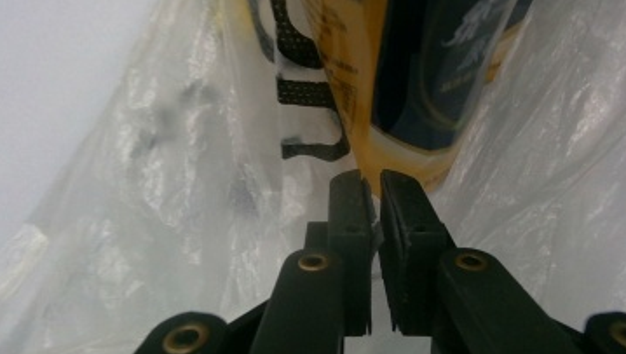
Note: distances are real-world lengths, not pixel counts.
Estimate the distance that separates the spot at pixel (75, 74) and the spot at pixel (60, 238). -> 79 millimeters
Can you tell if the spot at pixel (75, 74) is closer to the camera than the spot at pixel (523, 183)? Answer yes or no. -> no
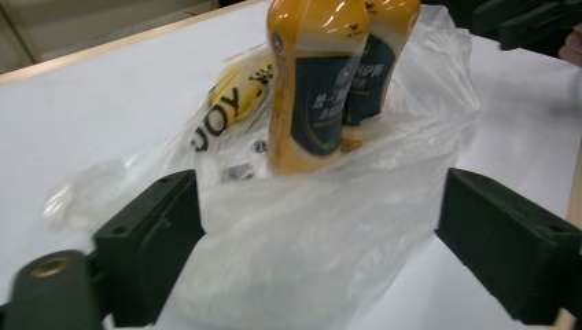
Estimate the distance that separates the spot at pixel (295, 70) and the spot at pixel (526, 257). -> 140 millimeters
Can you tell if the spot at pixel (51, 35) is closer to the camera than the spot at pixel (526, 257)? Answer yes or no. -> no
